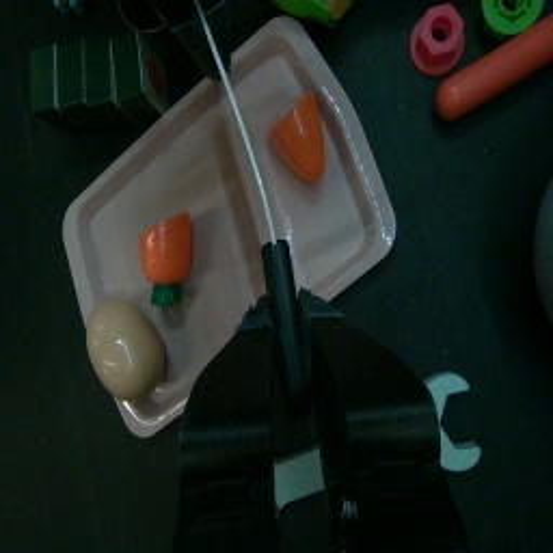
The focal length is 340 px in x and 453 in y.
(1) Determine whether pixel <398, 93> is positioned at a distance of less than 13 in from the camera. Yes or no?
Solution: Yes.
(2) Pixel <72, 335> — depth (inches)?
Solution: 10.0 in.
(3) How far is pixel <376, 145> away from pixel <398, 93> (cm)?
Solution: 2.8 cm.
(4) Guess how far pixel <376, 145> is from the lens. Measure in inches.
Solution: 8.3 in.
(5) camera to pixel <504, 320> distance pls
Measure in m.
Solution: 0.190 m.
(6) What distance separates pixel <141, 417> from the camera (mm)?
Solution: 224 mm.
